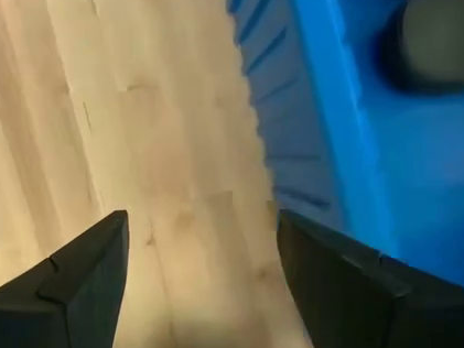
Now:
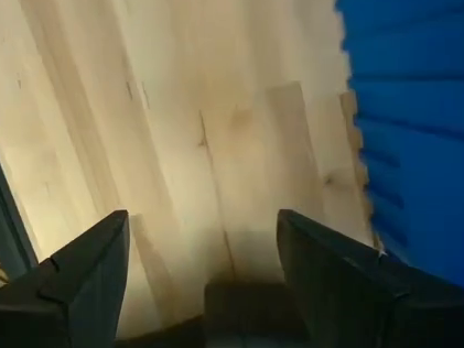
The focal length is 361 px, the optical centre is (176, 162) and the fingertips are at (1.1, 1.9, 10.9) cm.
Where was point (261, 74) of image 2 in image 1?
[202, 183]
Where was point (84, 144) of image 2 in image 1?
[47, 244]
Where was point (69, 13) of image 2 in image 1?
[42, 132]
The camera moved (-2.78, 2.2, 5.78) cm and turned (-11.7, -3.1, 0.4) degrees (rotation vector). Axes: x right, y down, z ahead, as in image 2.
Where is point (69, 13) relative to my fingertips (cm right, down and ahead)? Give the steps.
Same point in image 1: (42, 132)
Lens distortion: small
With the camera's turn undone = (42, 132) rotated by (11.7, 3.1, -0.4) degrees = (59, 58)
Disparity in y = 58 − 13 = 45 px
Pixels from centre = 58 − 162 = -104 px
Depth = (focal length × move down − pixels from centre × move ahead) / disparity = (361 × 2.2 − (-104) × 5.78) / 45 = (794.2 − (-601.12)) / 45 = 1395.32 / 45 = 31.0 cm
Right of the camera = (x − centre x) × depth / focal length = (69 − 176) × 31.0 / 361 = -9.2 cm
Down from the camera = (y − centre y) × depth / focal length = (13 − 162) × 31.0 / 361 = -12.8 cm
From the fingertips = (right, down, depth) − fingertips = (-9.2, -12.8, 31.0) − (1.1, 1.9, 10.9) = (-10.3, -14.7, 20.1) cm
Is that point where the fingertips would close? no
